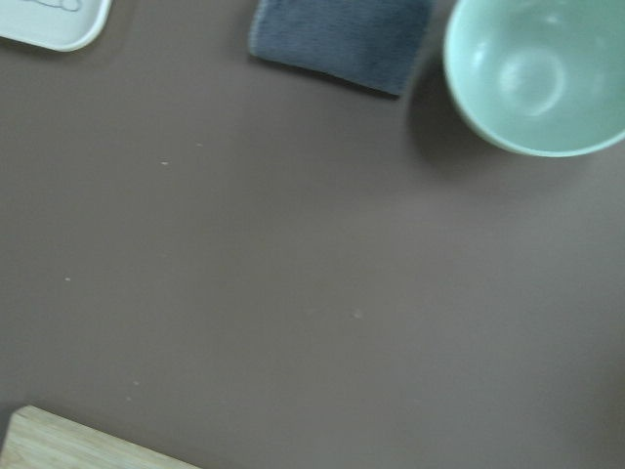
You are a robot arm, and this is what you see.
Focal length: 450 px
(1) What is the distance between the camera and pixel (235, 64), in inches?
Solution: The camera is 13.9 inches from pixel (235, 64).
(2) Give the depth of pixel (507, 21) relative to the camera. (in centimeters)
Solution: I'd say 31.8 centimeters.
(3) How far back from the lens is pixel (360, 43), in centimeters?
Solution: Roughly 33.2 centimeters from the viewpoint.
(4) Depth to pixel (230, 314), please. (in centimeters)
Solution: Approximately 35.1 centimeters.
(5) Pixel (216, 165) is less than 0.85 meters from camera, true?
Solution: yep
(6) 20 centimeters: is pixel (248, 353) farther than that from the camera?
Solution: yep
